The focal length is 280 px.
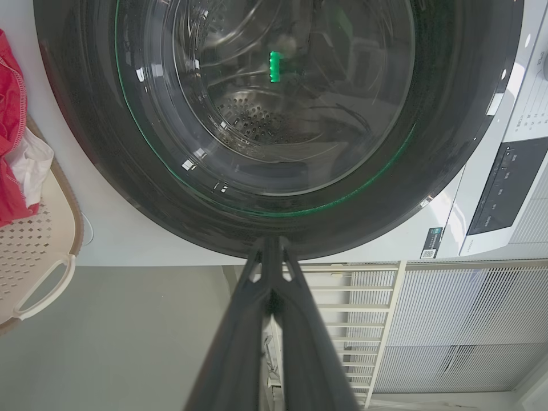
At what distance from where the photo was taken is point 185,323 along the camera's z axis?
1.15 metres

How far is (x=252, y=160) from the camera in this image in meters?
0.41

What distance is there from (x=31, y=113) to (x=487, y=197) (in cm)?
65.5

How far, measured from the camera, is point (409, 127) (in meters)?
0.33

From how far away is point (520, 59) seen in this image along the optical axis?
30.9 cm

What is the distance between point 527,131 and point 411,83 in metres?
0.19

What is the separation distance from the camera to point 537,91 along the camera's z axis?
0.33 meters

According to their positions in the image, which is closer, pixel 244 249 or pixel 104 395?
pixel 244 249

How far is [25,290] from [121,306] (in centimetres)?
44.0

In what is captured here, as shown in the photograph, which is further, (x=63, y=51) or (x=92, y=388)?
(x=92, y=388)

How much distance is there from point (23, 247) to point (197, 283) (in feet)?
3.12

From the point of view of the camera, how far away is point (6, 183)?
348 mm

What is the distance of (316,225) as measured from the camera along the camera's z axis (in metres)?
0.39

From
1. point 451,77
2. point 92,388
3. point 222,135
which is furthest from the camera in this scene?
point 92,388

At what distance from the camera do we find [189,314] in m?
1.19

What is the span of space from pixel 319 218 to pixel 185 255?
0.26 m

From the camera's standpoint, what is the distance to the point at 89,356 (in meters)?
0.62

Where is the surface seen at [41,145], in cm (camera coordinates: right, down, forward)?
(-31.9, -8.3, 37.3)

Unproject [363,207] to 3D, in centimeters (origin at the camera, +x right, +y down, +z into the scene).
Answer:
(12.1, 0.3, 37.2)

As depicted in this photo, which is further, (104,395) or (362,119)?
(104,395)

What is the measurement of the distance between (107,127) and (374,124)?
323 mm

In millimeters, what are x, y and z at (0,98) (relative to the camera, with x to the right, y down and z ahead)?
(-325, -128, 318)

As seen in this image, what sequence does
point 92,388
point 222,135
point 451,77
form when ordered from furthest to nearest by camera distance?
point 92,388, point 222,135, point 451,77
